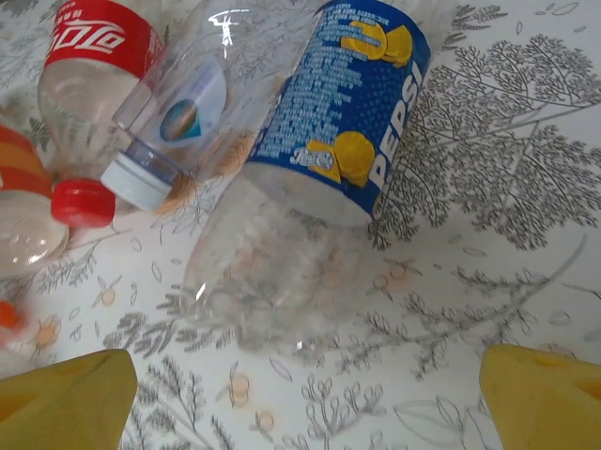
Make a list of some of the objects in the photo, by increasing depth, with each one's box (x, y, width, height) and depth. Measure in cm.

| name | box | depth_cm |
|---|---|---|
| clear plastic bottle | [180, 0, 276, 354] | 12.3 |
| clear plastic bottle | [101, 0, 218, 211] | 19.5 |
| clear plastic bottle | [39, 0, 123, 226] | 19.8 |
| clear plastic bottle | [0, 111, 69, 168] | 20.9 |

